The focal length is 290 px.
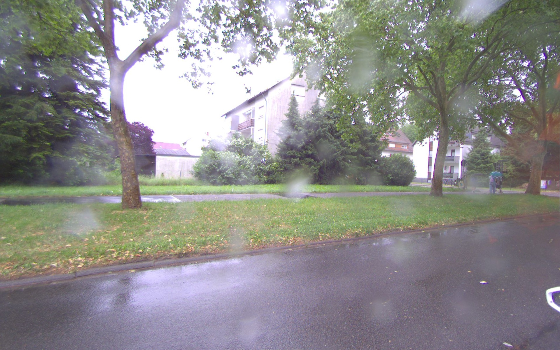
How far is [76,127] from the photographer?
58.0 feet

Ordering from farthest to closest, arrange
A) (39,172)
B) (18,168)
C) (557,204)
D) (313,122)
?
1. (313,122)
2. (39,172)
3. (18,168)
4. (557,204)

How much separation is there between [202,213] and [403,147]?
2770 inches

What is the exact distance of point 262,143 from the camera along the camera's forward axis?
28.9 metres

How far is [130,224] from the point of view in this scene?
6421 millimetres

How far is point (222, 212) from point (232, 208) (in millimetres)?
722

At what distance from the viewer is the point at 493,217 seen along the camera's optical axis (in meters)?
10.8

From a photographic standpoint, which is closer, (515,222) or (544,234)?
(544,234)

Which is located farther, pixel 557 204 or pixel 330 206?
pixel 557 204

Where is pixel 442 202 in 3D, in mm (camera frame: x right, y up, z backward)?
(7396, -1116, -13239)

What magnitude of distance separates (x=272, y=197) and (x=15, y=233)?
824cm

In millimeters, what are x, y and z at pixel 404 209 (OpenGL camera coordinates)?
(4344, -1110, -10219)

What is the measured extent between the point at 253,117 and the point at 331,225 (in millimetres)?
31810

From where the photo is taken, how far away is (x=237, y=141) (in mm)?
26977

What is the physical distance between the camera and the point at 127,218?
6837 mm

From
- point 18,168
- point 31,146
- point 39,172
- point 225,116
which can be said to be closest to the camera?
point 18,168

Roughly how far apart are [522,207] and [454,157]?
41680 millimetres

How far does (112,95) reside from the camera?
751 centimetres

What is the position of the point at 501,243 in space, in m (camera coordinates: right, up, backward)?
(4.99, -1.46, -6.54)

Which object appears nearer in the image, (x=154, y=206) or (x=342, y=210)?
(x=154, y=206)

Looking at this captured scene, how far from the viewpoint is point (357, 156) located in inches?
1304

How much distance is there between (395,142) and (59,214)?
232 ft

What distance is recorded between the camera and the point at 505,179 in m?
48.0
